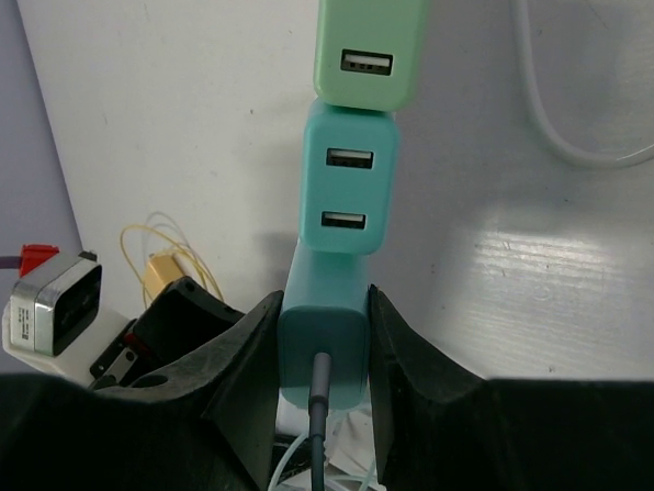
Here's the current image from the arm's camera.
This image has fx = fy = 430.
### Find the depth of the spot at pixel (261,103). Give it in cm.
29.8 cm.

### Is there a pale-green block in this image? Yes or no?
Yes.

